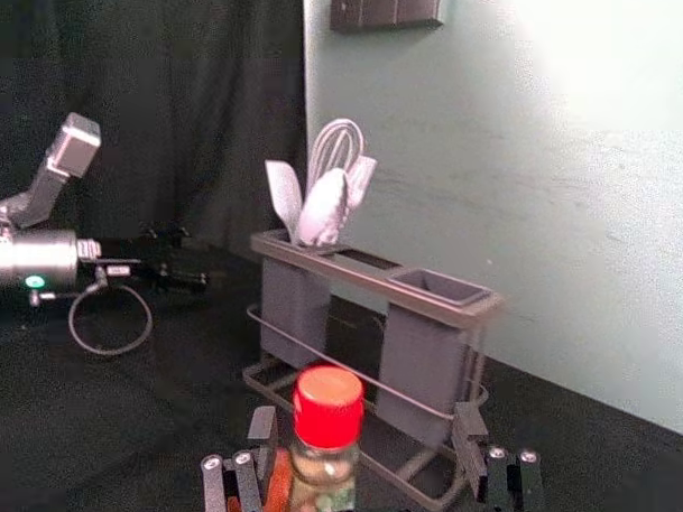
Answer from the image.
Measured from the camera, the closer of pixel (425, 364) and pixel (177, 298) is pixel (425, 364).
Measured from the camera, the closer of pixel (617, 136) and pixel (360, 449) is pixel (360, 449).
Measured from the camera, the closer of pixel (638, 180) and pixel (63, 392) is pixel (63, 392).
